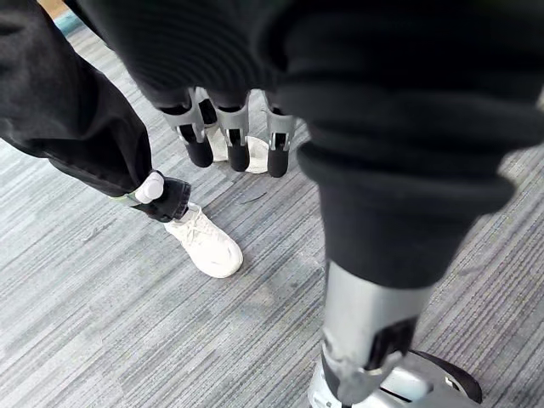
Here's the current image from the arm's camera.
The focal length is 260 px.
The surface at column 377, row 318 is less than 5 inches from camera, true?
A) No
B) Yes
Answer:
B) Yes
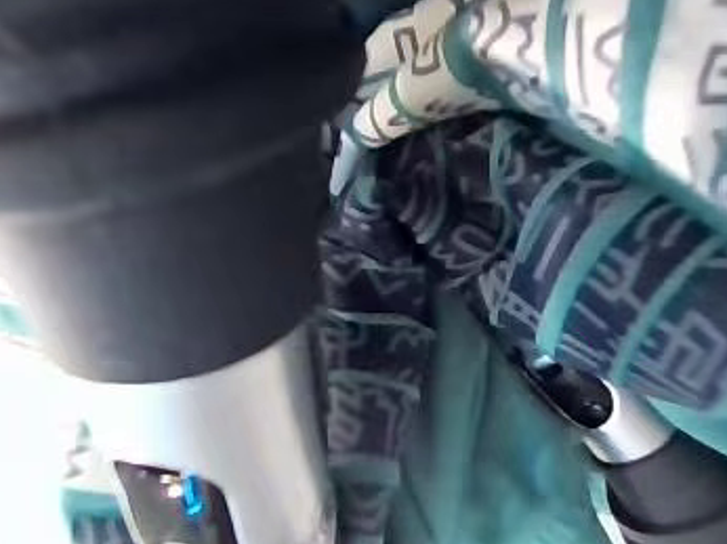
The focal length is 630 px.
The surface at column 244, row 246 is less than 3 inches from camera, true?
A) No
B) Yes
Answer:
B) Yes
